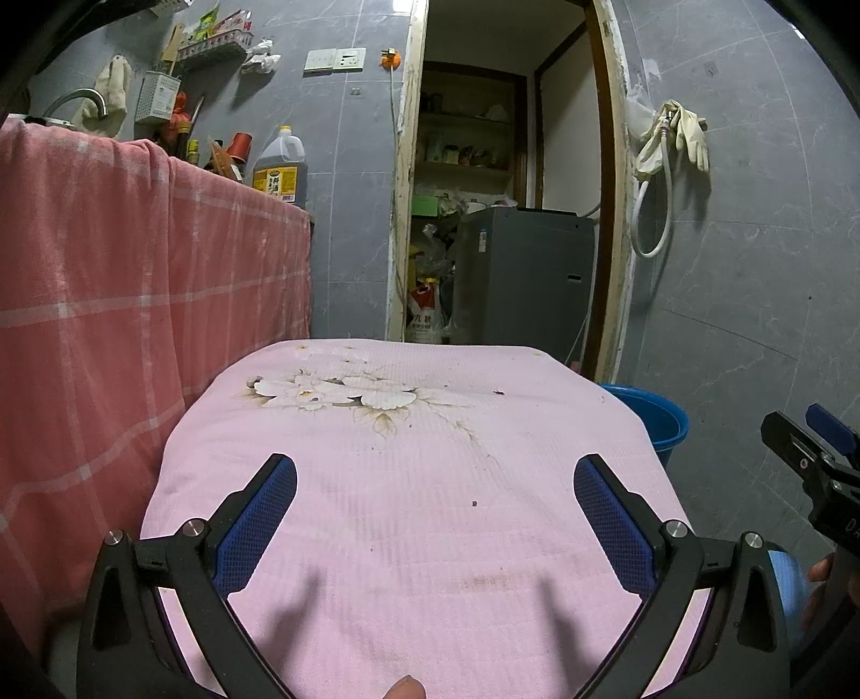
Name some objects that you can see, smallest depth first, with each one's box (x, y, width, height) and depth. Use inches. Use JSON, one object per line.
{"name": "blue plastic bucket", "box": [601, 384, 88, 83], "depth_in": 19.3}
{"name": "red cup", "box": [227, 132, 26, 31], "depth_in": 24.7}
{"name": "plastic jug", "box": [253, 126, 54, 82], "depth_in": 25.3}
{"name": "white rubber glove", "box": [635, 102, 39, 78], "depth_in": 26.8}
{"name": "gray refrigerator", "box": [450, 207, 146, 155], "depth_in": 49.4}
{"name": "green box", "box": [412, 195, 26, 22], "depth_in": 72.5}

